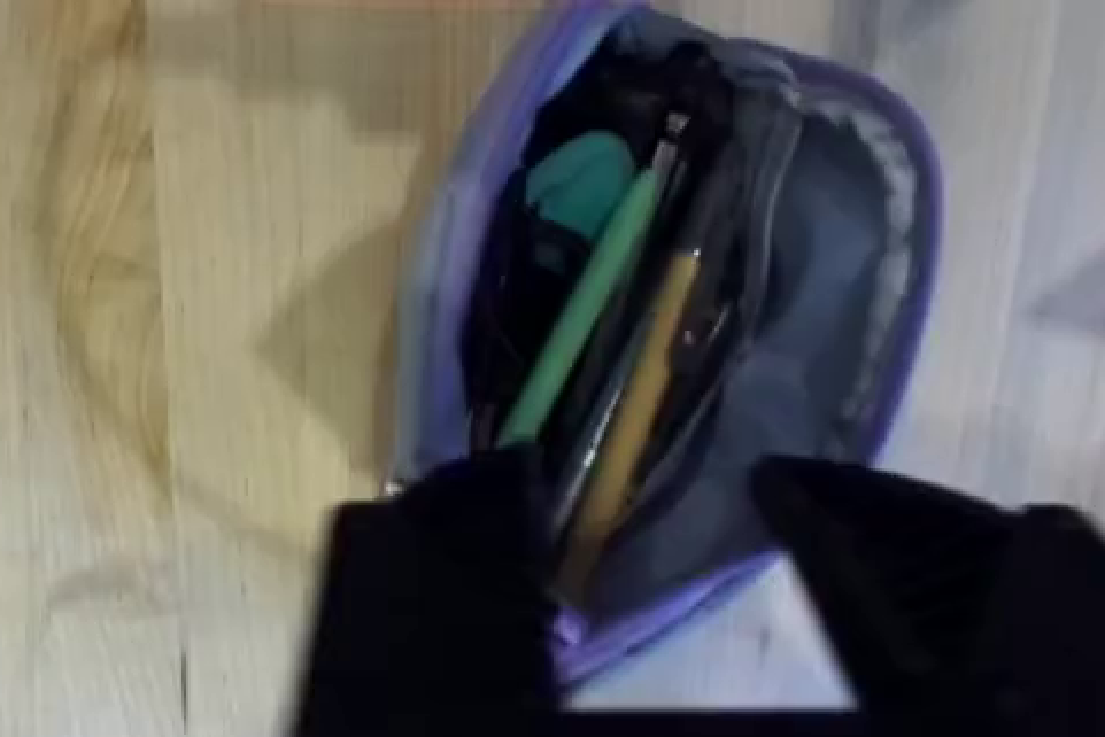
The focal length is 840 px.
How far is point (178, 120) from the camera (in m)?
0.262
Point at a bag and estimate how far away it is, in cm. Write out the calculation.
Location: (770, 145)
Edge pixels: (407, 275), (882, 433)
Size in the image = sqrt((882 - 407)^2 + (433 - 275)^2) = 501 px
Actual size: about 12.0 cm
Depth = focal length * actual size / size in the image = 840 * 12.0 / 501 = 20.1 cm
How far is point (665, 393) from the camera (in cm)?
23.4
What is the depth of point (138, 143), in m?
0.263
